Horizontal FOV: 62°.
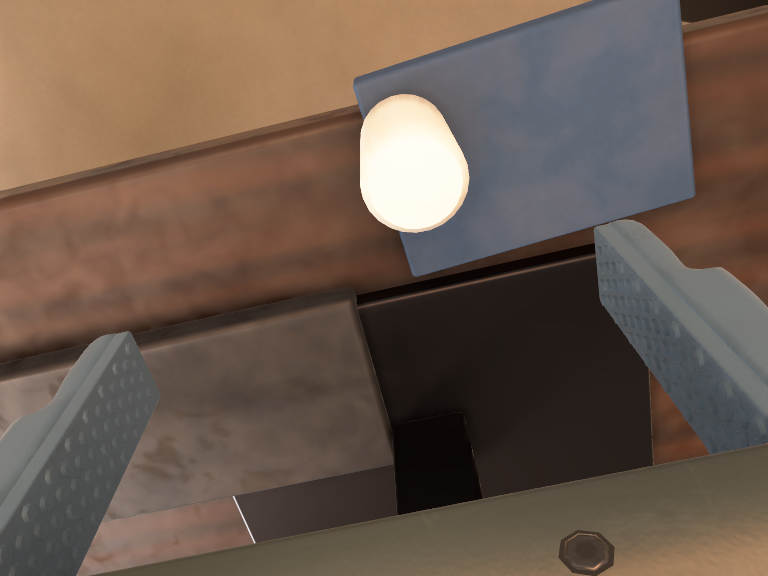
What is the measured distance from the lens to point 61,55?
1.087 m

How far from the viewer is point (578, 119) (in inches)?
15.82

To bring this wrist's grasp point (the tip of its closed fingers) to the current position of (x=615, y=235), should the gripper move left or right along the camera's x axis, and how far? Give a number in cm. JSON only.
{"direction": "right", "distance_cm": 5.5}

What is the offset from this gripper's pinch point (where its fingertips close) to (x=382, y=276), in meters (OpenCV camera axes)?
(0.003, -0.015, 0.322)

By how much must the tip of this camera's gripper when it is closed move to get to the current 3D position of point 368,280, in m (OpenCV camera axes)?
(-0.007, -0.012, 0.323)

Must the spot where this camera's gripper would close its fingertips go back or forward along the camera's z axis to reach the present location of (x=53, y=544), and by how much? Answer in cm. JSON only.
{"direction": "back", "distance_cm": 4.5}

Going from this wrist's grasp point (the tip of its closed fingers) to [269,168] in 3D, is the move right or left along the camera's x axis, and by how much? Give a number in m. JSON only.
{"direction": "left", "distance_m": 0.074}

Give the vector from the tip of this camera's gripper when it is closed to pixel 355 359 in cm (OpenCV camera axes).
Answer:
(-1.7, 4.7, 32.1)

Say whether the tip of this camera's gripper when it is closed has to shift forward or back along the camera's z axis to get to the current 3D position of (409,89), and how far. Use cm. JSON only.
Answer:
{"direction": "forward", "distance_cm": 23.8}

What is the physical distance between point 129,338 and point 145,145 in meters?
1.112

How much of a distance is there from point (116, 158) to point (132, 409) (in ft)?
3.759

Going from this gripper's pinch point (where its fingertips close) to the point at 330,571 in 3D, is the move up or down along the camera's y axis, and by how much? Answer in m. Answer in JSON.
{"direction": "down", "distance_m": 0.021}

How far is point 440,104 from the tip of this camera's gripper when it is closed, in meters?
0.274

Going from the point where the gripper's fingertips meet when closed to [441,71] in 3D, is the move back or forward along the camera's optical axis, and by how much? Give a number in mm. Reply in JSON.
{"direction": "forward", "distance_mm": 234}

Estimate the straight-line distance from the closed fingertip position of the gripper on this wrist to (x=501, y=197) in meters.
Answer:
0.292

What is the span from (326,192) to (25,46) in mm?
921

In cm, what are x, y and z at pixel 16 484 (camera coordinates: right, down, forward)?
(-6.2, 3.3, 10.7)

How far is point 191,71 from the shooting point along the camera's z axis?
1.105 metres

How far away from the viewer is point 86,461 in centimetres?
12.2

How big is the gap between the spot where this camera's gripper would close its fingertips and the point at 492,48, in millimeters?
282
